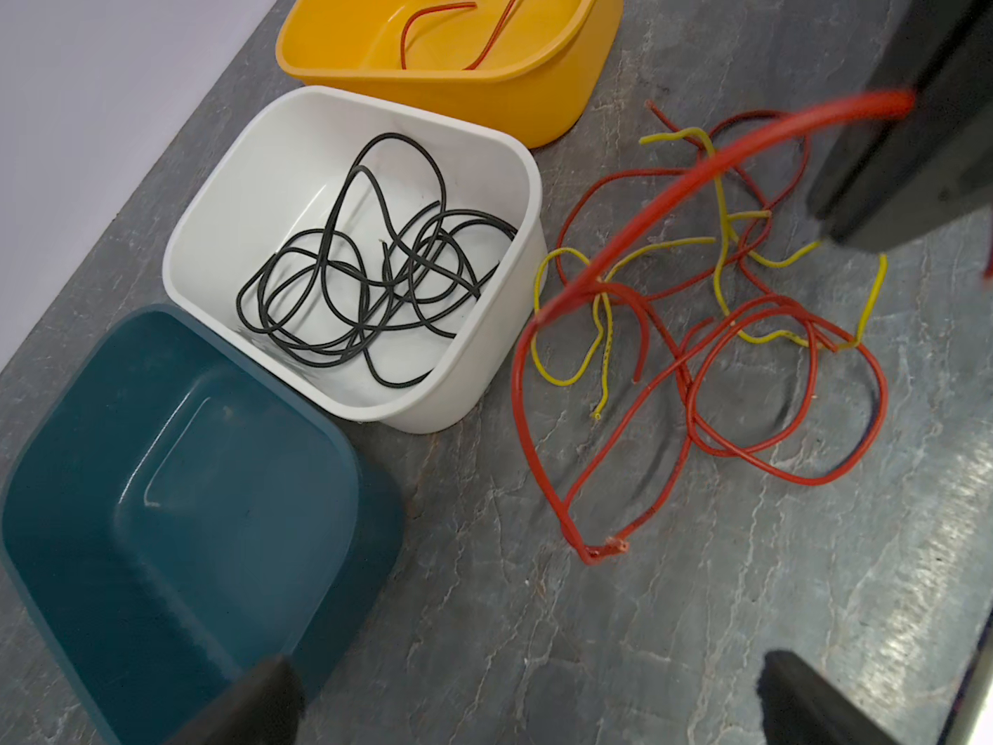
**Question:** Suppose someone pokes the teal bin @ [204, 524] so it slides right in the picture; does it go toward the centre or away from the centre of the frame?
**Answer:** Toward the centre.

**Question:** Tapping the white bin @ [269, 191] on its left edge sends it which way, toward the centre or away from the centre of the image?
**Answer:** Toward the centre.

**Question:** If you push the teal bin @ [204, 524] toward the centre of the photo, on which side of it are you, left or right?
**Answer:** Left.

